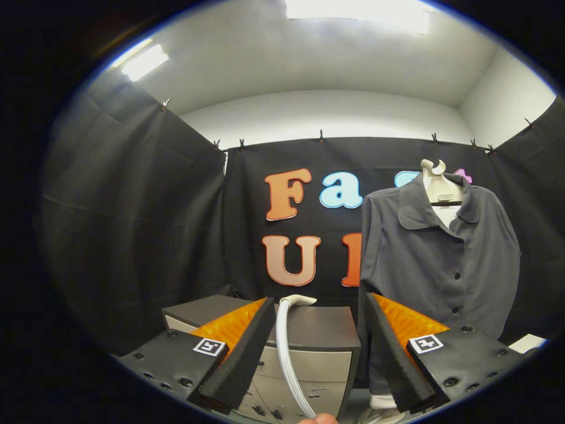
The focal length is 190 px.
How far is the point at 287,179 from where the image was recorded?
1245 millimetres

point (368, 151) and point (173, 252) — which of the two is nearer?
point (173, 252)

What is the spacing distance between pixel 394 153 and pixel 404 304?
3.659 ft

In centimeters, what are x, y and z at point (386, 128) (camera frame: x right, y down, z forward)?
(91.2, -90.5, 142.8)

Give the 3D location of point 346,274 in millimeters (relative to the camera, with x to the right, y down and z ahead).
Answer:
(330, 386, 936)

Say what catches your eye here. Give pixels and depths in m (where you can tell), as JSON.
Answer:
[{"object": "black cloth wall", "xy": [132, 224]}, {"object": "pale hanger", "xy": [439, 182]}, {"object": "steamer hose", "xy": [287, 359]}, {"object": "grey shirt", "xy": [439, 258], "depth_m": 0.315}, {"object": "cabinet", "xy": [315, 353], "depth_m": 0.313}]

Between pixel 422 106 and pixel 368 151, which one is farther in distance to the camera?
pixel 422 106

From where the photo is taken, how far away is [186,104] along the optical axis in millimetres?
2069

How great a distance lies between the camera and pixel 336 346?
315mm

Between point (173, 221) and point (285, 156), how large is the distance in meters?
0.879

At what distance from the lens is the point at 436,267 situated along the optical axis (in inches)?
12.24

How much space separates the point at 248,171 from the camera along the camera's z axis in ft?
4.432

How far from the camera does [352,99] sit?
1616mm

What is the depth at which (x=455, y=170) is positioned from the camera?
89.6 cm

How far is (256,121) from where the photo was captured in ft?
5.752

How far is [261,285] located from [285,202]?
61.5cm

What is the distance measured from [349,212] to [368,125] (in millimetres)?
1099
